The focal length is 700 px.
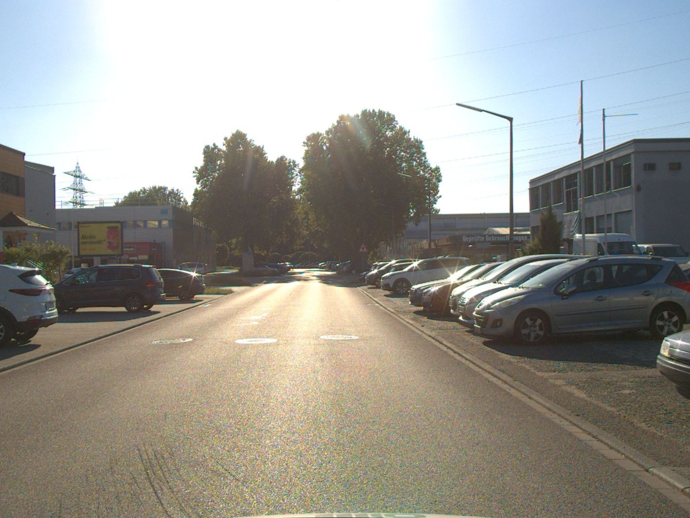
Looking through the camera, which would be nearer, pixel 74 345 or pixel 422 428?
pixel 422 428

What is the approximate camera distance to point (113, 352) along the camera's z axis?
13443 millimetres

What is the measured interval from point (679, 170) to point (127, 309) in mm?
32086

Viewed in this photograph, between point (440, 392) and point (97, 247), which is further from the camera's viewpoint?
point (97, 247)

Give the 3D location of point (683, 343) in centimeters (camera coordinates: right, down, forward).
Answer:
(326, 78, 677)

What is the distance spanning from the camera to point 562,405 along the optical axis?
7617 millimetres

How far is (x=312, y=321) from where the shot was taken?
64.2 ft

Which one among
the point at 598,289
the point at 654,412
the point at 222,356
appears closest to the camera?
the point at 654,412

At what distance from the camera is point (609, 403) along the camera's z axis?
7.56 m

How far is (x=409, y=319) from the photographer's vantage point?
20.7 metres

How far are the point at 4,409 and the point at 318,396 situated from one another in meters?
3.61

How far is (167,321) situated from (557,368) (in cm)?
1433

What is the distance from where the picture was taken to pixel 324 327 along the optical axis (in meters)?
17.9

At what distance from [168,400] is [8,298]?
7734 mm

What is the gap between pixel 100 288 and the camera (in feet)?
80.3

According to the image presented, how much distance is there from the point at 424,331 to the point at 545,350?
16.4 feet

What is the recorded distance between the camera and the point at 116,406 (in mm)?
7604

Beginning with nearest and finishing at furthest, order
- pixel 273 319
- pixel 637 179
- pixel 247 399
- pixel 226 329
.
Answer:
pixel 247 399 < pixel 226 329 < pixel 273 319 < pixel 637 179

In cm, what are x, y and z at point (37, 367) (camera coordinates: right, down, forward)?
(-515, 173, 1158)

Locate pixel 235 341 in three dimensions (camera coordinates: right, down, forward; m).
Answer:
(-2.25, 1.61, 14.31)

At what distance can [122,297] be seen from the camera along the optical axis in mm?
24548

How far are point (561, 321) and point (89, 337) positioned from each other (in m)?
10.5

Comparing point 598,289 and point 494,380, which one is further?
point 598,289
